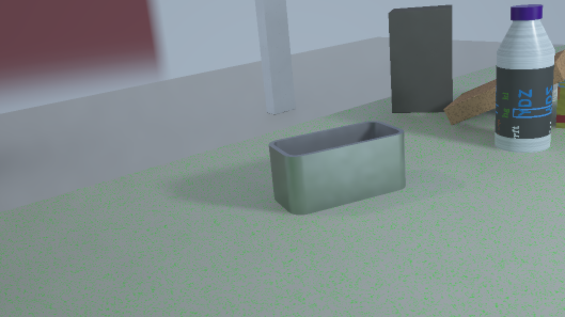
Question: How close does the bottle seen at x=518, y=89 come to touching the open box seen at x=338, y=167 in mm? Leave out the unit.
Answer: 137

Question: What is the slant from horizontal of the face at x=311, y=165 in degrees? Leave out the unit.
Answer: 90

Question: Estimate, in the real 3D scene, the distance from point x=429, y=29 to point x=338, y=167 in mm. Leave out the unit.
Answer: 336

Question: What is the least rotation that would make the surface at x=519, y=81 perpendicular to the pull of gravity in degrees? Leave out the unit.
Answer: 90

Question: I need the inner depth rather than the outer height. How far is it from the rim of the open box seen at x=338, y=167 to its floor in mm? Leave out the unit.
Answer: 49

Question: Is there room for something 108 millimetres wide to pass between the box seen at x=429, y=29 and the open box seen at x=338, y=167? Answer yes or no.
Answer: Yes

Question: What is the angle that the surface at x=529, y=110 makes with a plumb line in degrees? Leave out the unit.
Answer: 0

